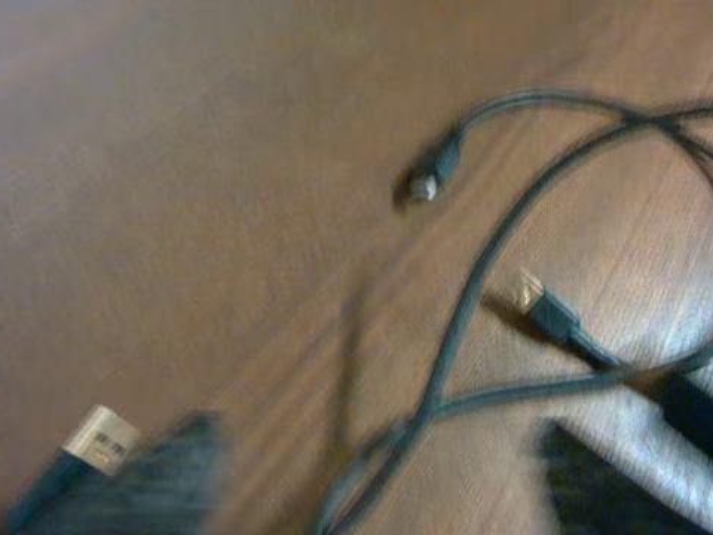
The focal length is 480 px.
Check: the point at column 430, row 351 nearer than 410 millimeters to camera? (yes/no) yes
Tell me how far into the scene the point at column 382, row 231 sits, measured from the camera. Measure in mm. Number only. 231
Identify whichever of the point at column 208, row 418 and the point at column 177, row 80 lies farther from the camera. point at column 177, row 80
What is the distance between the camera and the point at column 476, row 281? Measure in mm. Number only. 211
